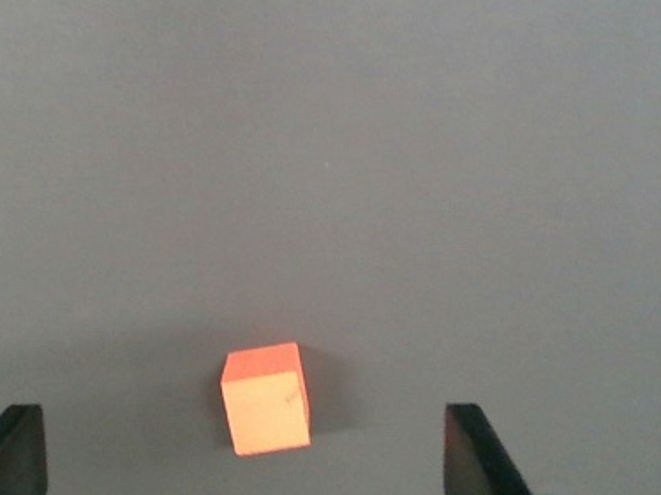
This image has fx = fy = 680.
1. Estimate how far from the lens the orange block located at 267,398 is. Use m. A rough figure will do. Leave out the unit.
0.55
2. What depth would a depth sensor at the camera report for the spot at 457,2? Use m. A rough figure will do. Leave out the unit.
0.54
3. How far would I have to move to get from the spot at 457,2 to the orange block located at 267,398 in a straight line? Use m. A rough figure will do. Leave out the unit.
0.35
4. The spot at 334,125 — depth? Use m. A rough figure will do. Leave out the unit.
0.56
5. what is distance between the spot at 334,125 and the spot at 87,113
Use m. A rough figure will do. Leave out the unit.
0.21
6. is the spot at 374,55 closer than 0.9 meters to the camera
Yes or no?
Yes
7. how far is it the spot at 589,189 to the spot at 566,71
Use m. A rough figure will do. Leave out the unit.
0.10
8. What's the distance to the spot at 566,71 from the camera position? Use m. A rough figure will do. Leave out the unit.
0.56
